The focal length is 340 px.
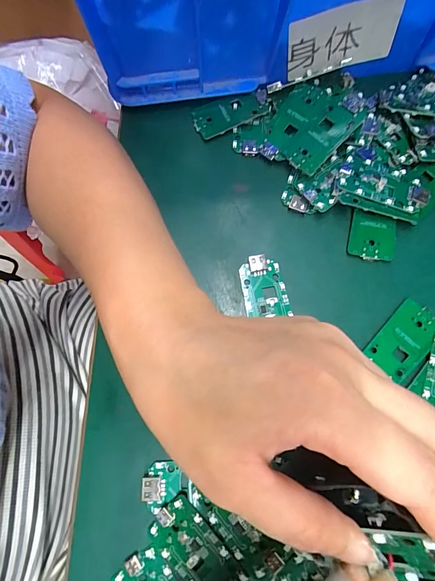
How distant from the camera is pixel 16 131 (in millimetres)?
186

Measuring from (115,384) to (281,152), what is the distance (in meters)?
0.205

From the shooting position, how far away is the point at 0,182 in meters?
0.187

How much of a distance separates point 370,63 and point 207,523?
0.354 metres

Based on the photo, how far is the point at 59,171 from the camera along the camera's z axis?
184mm

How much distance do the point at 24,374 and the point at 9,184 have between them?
0.179m

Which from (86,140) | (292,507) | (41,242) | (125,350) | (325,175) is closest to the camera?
(292,507)

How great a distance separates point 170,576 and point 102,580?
39mm

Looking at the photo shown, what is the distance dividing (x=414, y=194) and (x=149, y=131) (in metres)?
0.210

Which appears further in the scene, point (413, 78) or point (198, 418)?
point (413, 78)

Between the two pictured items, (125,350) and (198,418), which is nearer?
(198,418)

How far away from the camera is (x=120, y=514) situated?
0.677 feet

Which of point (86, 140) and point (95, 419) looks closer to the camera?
point (86, 140)

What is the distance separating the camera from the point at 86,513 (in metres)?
0.207

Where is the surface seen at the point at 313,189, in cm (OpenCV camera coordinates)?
(7.2, -7.6, 25.7)

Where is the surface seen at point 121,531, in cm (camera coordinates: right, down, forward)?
(-5.7, 14.3, 20.4)

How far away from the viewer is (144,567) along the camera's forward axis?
20.0cm

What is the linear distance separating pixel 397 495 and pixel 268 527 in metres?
0.042

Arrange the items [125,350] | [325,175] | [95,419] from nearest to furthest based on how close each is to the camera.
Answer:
[125,350] < [95,419] < [325,175]

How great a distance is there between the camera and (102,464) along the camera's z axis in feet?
0.708

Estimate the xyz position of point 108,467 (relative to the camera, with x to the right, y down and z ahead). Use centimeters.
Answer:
(-6.9, 11.1, 21.5)

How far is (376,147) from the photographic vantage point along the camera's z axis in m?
0.265

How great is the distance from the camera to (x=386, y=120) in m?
0.269
